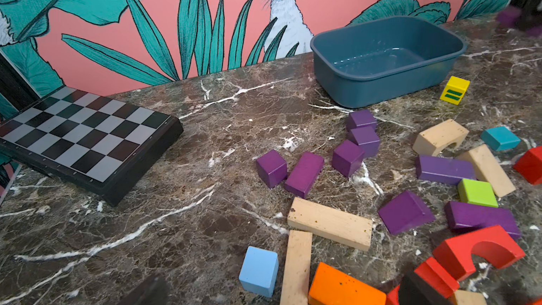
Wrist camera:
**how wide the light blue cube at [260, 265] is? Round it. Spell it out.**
Three centimetres.

